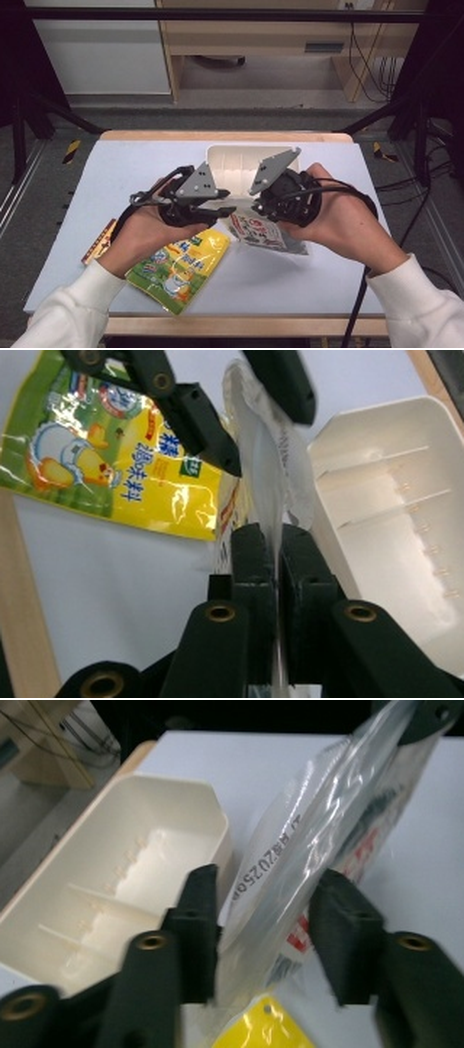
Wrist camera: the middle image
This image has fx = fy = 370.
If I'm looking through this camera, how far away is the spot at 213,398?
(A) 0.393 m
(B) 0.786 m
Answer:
A
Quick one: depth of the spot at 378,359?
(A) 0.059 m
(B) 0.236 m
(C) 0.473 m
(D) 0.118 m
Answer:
C
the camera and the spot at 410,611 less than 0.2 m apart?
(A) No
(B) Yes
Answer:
A
